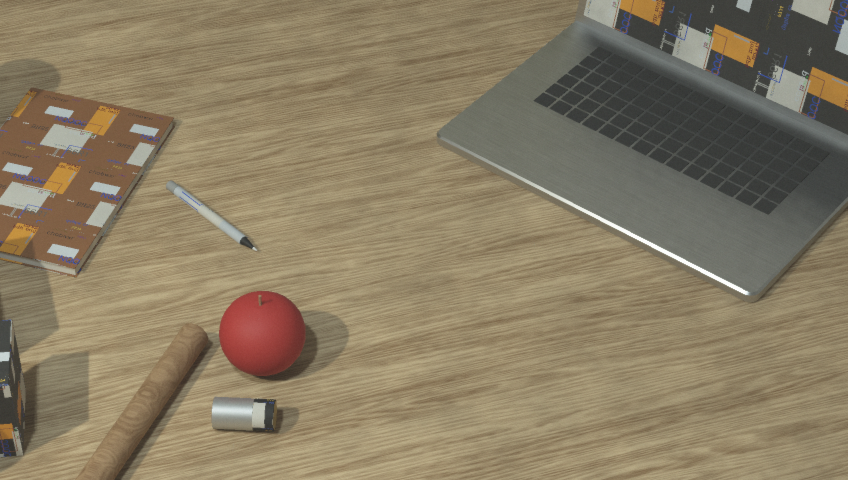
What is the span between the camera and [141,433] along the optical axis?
1.542m

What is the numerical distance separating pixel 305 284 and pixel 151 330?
142mm

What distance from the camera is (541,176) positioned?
1783 mm

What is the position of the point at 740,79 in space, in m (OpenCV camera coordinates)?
(0.307, -0.156, 1.868)

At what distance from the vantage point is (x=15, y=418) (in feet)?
4.966

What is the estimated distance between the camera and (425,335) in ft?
5.403

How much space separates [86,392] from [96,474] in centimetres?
11.5

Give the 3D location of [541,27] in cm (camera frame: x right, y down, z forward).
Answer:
(12.0, -21.8, 197.4)

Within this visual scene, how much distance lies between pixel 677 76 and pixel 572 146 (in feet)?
0.506

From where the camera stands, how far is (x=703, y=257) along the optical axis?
5.590 feet

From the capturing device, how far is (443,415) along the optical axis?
1.579 metres

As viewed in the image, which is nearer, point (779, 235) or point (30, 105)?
point (779, 235)

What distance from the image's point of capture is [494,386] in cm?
160.4

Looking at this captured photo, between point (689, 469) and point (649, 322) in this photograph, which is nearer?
point (689, 469)

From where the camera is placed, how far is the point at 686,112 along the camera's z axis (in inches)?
72.94

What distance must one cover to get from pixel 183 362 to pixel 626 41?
608 mm
